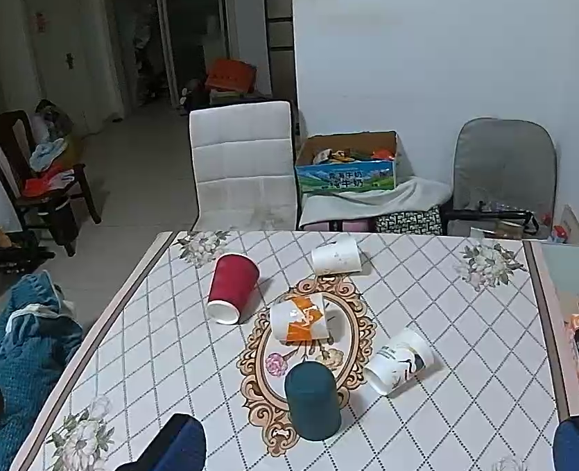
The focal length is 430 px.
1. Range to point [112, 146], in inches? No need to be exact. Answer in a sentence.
The depth of point [112, 146] is 179 inches.
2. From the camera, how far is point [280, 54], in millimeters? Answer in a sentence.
Measured from the camera, point [280, 54] is 3801 millimeters away.
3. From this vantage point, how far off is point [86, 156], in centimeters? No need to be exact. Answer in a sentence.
Along the camera's viewing axis, point [86, 156] is 443 centimeters out.
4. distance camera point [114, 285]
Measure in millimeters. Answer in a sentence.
From the lens, point [114, 285] is about 2412 millimeters away.
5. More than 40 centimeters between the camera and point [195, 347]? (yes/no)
Yes
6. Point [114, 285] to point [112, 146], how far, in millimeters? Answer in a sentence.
From point [114, 285] to point [112, 146] it is 2700 millimeters.
